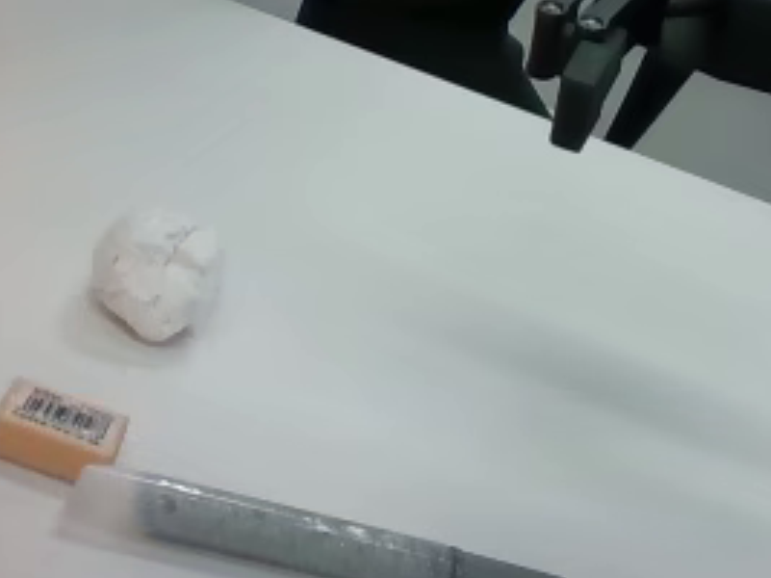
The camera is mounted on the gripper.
What vertical direction in the picture is the eraser from the paper ball, up or down?
A: up
B: down
B: down
Does the paper ball need moving right or left to be centred horizontally in the frame?
A: right
B: left
A: right
I'm curious, is the paper ball wider than 2 cm?
A: No
B: Yes
B: Yes
